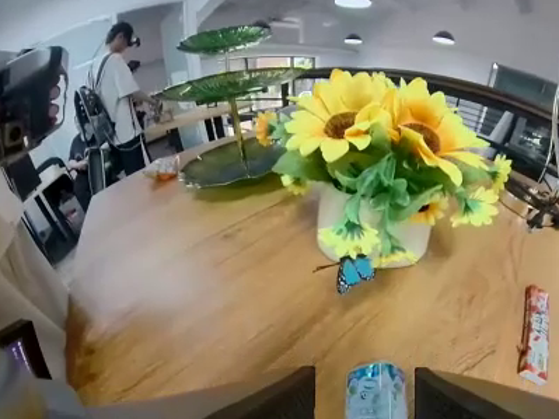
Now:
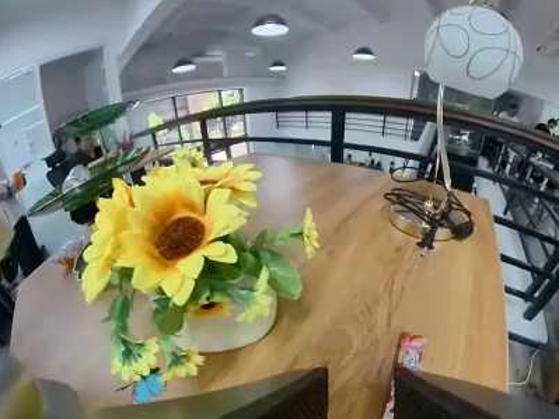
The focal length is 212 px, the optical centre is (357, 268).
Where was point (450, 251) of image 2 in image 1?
[550, 236]
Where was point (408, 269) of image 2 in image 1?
[521, 240]
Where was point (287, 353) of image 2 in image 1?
[438, 282]
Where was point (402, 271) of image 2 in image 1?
[517, 240]
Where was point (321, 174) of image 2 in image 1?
hidden
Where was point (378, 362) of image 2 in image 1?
[513, 305]
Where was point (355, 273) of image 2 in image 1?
[480, 232]
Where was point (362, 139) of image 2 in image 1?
hidden
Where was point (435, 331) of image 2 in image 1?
[549, 293]
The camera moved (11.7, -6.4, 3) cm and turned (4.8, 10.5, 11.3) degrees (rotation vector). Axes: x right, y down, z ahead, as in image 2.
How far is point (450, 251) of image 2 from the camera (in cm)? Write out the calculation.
Same point in image 1: (550, 236)
Lens distortion: too large to triangulate
Depth by eye ≈ 34.3 cm
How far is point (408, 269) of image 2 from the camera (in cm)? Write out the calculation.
Same point in image 1: (521, 240)
Lens distortion: too large to triangulate
Depth by eye ≈ 30.2 cm
